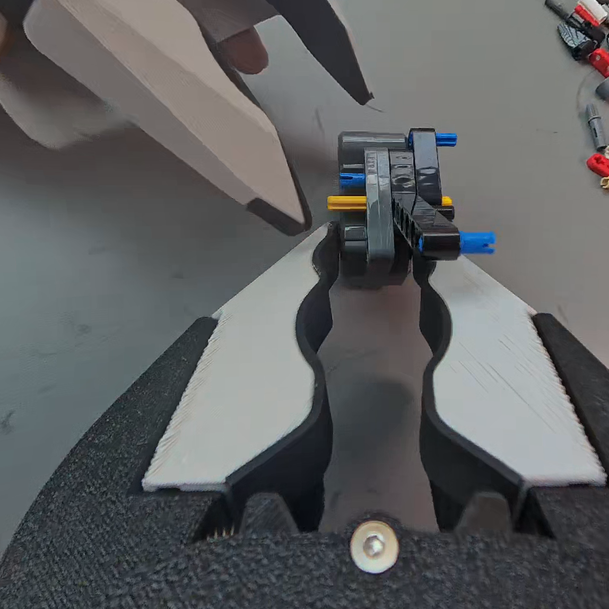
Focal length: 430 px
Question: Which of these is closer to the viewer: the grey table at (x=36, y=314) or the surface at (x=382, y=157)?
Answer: the surface at (x=382, y=157)

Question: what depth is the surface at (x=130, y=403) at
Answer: approx. 8.2 cm

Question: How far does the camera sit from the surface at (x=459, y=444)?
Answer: approx. 6.7 cm

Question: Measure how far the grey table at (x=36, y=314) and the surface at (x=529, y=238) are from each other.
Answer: approx. 18.6 cm

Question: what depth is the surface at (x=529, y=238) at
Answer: approx. 17.0 cm

